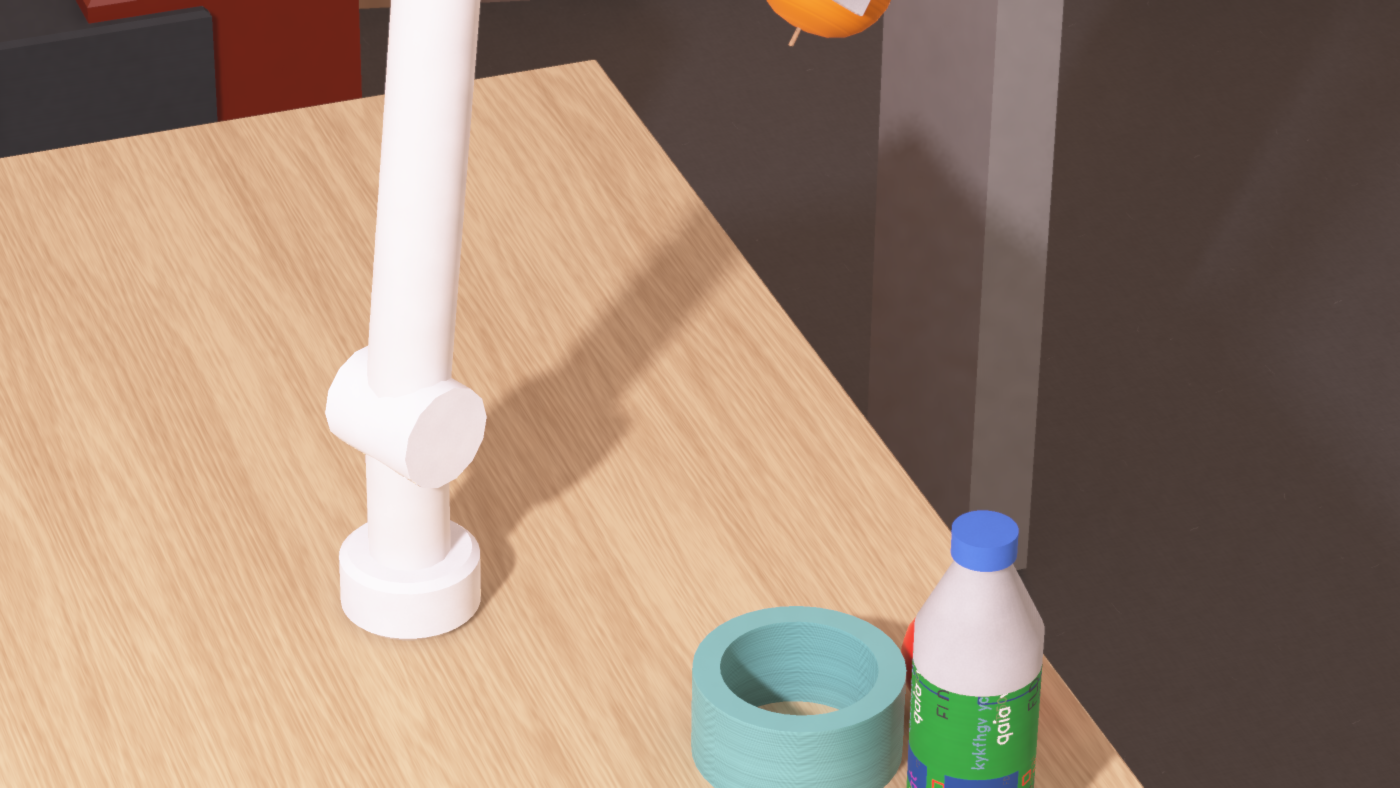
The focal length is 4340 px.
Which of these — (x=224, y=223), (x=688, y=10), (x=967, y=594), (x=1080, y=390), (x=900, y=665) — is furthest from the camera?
(x=688, y=10)

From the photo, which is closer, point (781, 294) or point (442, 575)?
point (442, 575)

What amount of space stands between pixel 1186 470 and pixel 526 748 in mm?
1777

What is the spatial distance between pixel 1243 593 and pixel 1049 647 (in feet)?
0.612

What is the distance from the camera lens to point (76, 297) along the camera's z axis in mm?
2447

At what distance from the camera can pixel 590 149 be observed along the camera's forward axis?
259.9cm

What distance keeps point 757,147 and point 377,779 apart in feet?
7.379

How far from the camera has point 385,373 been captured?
83.00 inches

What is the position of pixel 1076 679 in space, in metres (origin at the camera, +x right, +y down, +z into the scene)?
(0.306, 0.232, 3.536)

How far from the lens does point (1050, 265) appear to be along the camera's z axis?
4091mm

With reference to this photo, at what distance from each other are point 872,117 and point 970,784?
2.385 m

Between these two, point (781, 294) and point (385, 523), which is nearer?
point (385, 523)

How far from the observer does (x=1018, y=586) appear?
1.959 m

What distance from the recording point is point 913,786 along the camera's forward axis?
2013mm

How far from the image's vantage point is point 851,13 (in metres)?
2.219

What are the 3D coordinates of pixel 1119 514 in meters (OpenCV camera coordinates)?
(0.361, 0.104, 3.739)

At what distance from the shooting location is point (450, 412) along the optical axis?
83.31 inches
